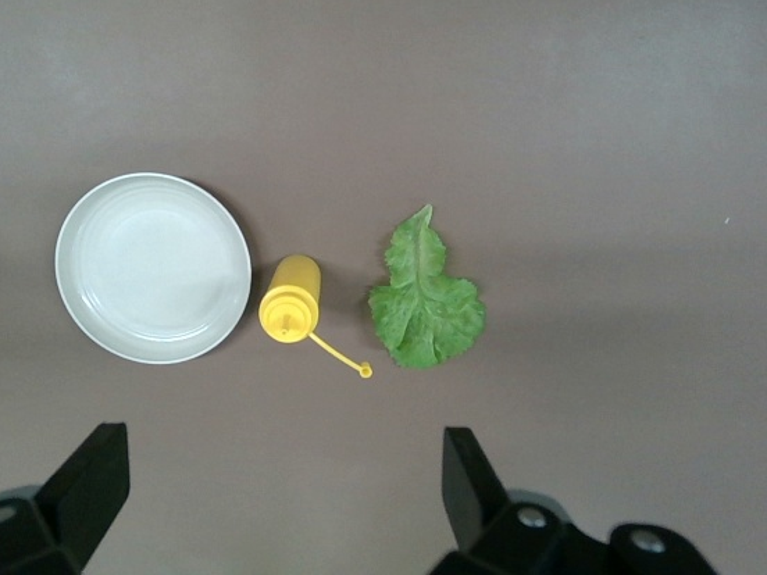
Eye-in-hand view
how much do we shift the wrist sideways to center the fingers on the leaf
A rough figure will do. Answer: Estimate: 122 millimetres to the right.
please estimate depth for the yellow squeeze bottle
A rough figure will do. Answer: 419 millimetres.
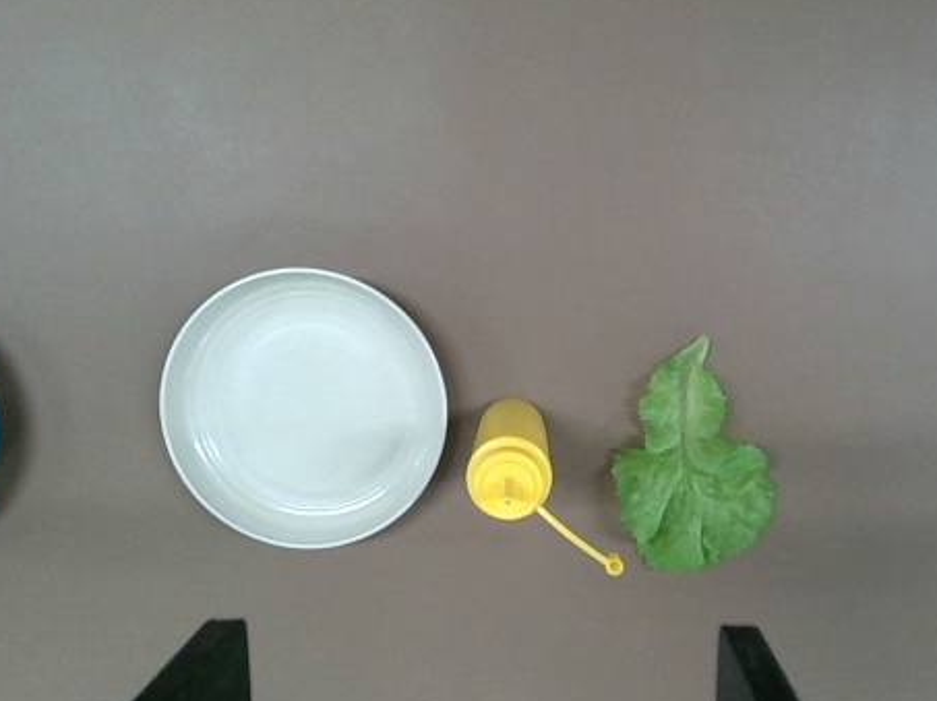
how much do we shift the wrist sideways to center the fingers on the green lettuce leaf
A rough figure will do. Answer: Estimate: 126 millimetres to the right.
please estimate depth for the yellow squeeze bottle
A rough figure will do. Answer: 436 millimetres.
